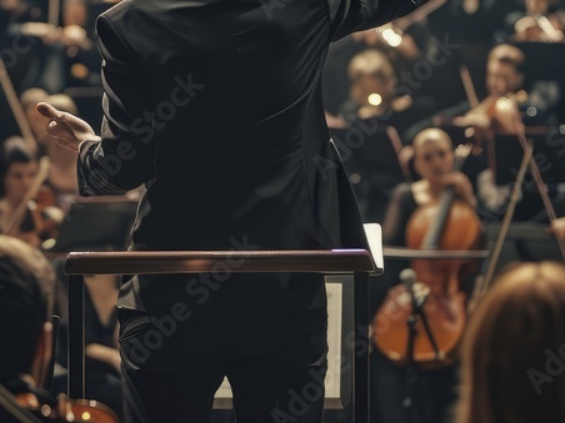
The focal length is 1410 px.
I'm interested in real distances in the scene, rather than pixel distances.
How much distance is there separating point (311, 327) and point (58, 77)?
21.3 ft

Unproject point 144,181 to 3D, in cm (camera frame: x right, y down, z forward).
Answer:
(-23, -5, 234)

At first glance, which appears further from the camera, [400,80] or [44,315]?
[400,80]

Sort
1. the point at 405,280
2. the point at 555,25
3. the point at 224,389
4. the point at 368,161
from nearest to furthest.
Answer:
the point at 224,389 < the point at 405,280 < the point at 368,161 < the point at 555,25

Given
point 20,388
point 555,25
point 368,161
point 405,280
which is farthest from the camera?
point 555,25

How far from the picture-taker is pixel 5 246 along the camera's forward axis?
2.01 meters

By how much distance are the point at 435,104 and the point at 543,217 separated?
201 cm

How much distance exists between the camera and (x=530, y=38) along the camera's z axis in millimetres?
8307

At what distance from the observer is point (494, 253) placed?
19.3 ft

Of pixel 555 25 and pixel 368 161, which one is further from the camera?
pixel 555 25

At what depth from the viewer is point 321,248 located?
7.67 feet

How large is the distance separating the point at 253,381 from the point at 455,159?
4995 millimetres

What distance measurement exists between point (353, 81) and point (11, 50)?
2.11 metres

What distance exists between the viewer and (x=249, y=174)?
227 cm

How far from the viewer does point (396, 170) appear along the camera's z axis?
7145 millimetres

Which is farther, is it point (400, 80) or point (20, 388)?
point (400, 80)

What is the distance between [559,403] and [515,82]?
21.0 ft

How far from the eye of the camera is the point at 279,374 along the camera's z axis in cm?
227

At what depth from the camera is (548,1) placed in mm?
8479

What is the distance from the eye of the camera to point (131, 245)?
2330 mm

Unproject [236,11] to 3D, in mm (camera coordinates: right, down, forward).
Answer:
(-74, -324, 2265)

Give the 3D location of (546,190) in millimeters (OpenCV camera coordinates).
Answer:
(1294, -105, 6923)

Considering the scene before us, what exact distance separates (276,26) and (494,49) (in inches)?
231
